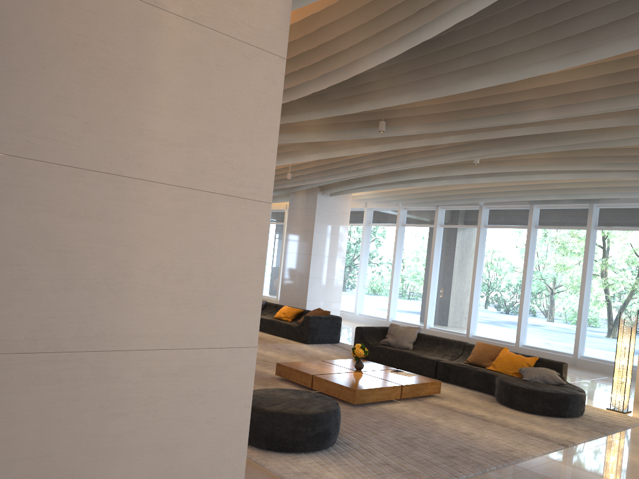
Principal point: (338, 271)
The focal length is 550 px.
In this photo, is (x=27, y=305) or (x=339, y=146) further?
(x=339, y=146)

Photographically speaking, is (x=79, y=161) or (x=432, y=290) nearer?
(x=79, y=161)

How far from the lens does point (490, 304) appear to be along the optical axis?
45.0 feet

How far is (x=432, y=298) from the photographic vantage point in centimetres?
1496

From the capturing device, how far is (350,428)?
220 inches

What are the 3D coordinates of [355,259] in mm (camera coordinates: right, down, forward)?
(527, -387, 17441)

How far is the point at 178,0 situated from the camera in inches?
80.7

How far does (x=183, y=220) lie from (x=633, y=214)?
37.5 feet

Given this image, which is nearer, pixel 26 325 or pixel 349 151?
pixel 26 325

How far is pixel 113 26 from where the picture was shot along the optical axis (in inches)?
75.0

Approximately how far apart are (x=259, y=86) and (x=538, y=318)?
1168cm

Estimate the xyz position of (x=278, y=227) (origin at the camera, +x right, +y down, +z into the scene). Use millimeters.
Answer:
(-2268, -1649, 20686)

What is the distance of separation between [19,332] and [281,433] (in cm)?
313

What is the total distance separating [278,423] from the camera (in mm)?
4633

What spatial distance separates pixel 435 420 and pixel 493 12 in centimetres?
418

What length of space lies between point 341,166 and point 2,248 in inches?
397

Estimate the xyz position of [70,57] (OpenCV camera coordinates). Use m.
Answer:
(-0.88, -0.70, 1.82)

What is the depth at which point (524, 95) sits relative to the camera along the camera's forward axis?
611 cm

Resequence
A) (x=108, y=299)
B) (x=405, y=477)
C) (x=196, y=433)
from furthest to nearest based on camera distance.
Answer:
(x=405, y=477) > (x=196, y=433) > (x=108, y=299)

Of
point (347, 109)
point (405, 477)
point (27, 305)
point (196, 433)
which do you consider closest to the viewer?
point (27, 305)

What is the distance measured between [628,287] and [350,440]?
8537 mm

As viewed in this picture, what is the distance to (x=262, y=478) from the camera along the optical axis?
4.14 metres

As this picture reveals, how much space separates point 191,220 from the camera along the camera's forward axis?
84.6 inches
